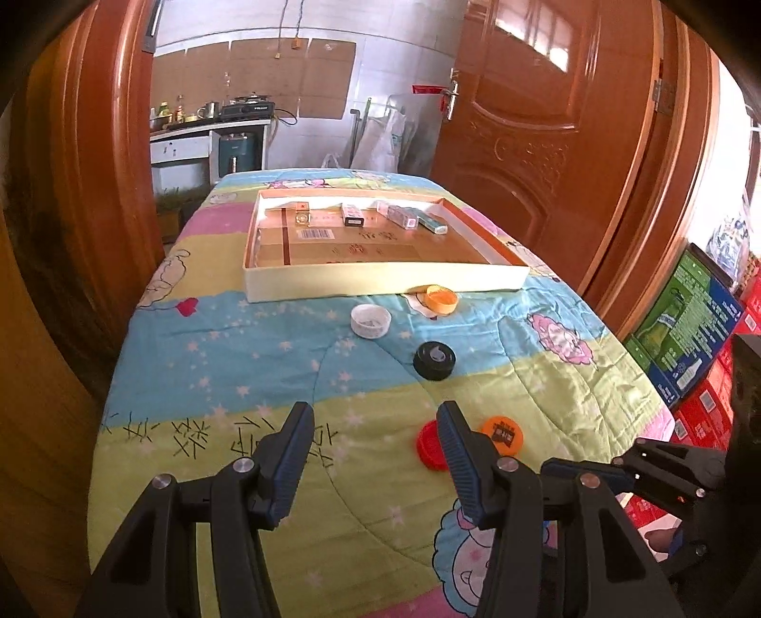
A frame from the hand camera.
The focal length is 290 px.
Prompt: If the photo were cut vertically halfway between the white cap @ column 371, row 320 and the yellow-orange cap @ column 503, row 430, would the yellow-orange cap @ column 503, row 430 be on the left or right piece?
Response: right

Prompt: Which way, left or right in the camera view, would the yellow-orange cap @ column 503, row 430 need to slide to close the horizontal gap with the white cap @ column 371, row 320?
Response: left

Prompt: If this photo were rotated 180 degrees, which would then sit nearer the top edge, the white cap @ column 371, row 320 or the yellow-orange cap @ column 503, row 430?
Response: the yellow-orange cap

